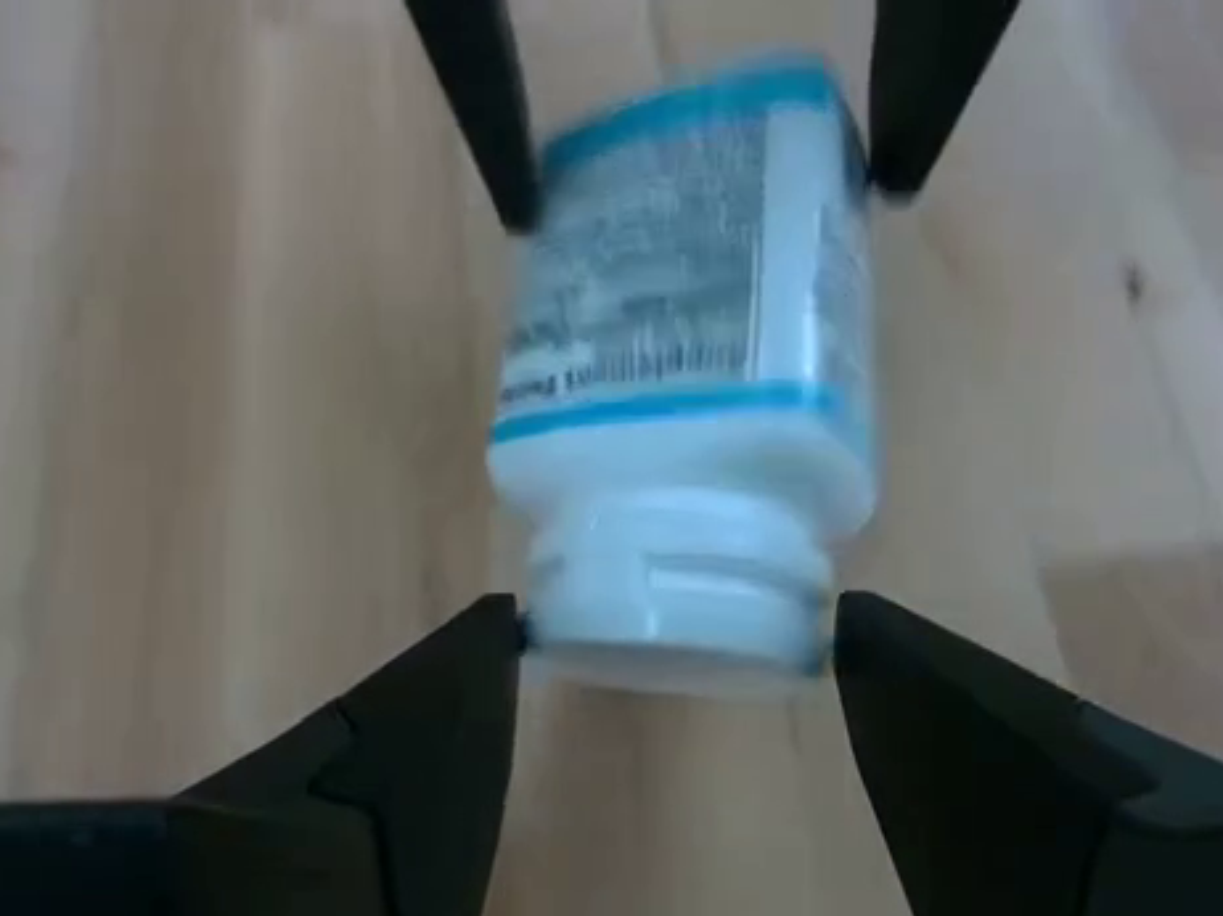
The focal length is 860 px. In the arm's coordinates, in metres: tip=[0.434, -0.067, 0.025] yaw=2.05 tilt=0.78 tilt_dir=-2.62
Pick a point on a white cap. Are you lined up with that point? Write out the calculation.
White cap: pixel (681, 573)
Going straight down, the gripper lands at: (678, 635)
Gap right in the picture ≈ 0.000 m
Gap up in the picture ≈ 0.003 m
Picture right, in the arm's axes = (cos(yaw), sin(yaw)) = (cos(2.05), sin(2.05)) = (-0.461, 0.887)
Picture up, in the arm's axes = (-sin(yaw), cos(yaw)) = (-0.887, -0.461)
Move = gap right · picture right + gap up · picture up = 0.000 · (-0.461, 0.887) + 0.003 · (-0.887, -0.461) = (-0.003, -0.001) m
Goal = tip + move = (0.434, -0.067) + (-0.003, -0.001) = (0.431, -0.068) m
Length of the move = √((-0.003)² + (-0.001)²) = 0.003 m
Lined up (within 0.02 m)? 0.003 < 0.02, so yes
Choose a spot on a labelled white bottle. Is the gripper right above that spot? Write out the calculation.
Labelled white bottle: pixel (681, 435)
Going straight down, the gripper lands at: (678, 635)
Gap right in the picture ≈ 0.001 m
Gap up in the picture ≈ 0.019 m
Picture right, in the arm's axes = (cos(yaw), sin(yaw)) = (cos(2.05), sin(2.05)) = (-0.461, 0.887)
Picture up, in the arm's axes = (-sin(yaw), cos(yaw)) = (-0.887, -0.461)
Move = gap right · picture right + gap up · picture up = 0.001 · (-0.461, 0.887) + 0.019 · (-0.887, -0.461) = (-0.017, -0.008) m
Goal = tip + move = (0.434, -0.067) + (-0.017, -0.008) = (0.417, -0.075) m
Length of the move = √((-0.017)² + (-0.008)²) = 0.019 m
Lined up (within 0.02 m)? 0.019 < 0.02, so yes
